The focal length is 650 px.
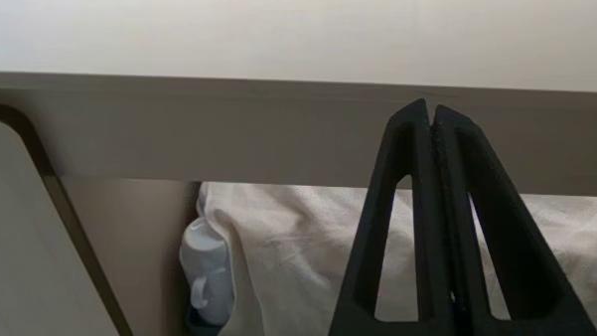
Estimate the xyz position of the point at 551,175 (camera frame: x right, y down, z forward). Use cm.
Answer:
(17.9, 0.5, 43.7)

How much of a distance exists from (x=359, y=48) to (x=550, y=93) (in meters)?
0.13

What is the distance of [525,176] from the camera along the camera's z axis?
0.44 metres

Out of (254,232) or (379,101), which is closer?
(379,101)

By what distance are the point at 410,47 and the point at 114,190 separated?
32.0cm

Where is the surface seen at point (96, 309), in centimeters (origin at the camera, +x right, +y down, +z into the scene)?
(-18.3, 13.1, 62.6)

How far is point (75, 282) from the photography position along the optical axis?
23.52 inches

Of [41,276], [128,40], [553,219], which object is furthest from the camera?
[553,219]

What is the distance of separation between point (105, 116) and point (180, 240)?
13.79 inches

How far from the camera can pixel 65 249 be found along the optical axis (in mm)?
563

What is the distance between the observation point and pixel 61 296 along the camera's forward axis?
0.62 m

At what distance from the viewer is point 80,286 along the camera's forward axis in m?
0.60

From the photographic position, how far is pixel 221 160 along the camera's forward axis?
1.552 feet

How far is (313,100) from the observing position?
1.381ft

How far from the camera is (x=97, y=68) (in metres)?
0.44

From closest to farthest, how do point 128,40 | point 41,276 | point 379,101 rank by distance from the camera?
1. point 379,101
2. point 128,40
3. point 41,276

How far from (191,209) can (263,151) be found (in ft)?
1.24

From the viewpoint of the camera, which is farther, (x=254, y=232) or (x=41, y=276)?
(x=254, y=232)

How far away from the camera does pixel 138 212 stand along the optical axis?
67.2cm

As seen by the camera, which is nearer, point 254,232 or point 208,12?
point 208,12

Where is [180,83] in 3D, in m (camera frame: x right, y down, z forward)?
(-0.074, -0.055, 0.428)

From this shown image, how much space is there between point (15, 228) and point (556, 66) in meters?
0.44

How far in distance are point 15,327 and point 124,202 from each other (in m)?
0.17
